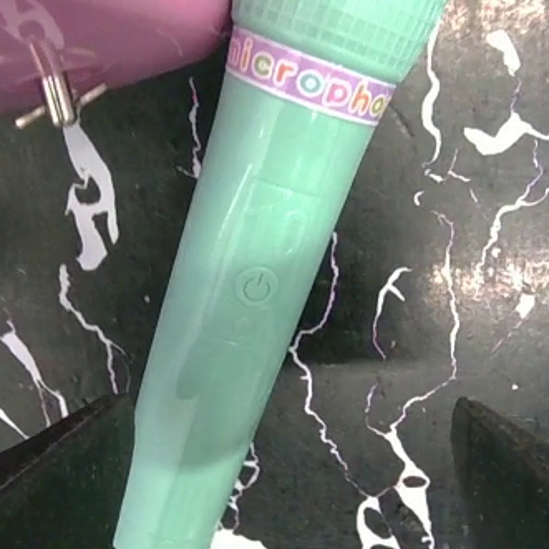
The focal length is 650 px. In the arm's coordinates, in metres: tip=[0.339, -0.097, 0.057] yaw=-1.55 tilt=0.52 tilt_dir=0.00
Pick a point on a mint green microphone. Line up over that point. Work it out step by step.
Mint green microphone: pixel (335, 12)
Going straight down, the gripper lands at: (291, 346)
Gap right in the picture ~ 0.008 m
Gap up in the picture ~ 0.083 m
Picture right, in the arm's axes = (cos(yaw), sin(yaw)) = (cos(-1.55), sin(-1.55)) = (0.021, -1.000)
Picture up, in the arm's axes = (-sin(yaw), cos(yaw)) = (1.000, 0.021)
Move = gap right * picture right + gap up * picture up = 0.008 * (0.021, -1.000) + 0.083 * (1.000, 0.021) = (0.083, -0.006) m
Goal = tip + move = (0.339, -0.097) + (0.083, -0.006) = (0.422, -0.103) m
Distance to move = sqrt(0.083**2 + (-0.006)**2) = 0.083 m
Lined up to begin with (within 0.02 m)? 0.083 >= 0.02, so no
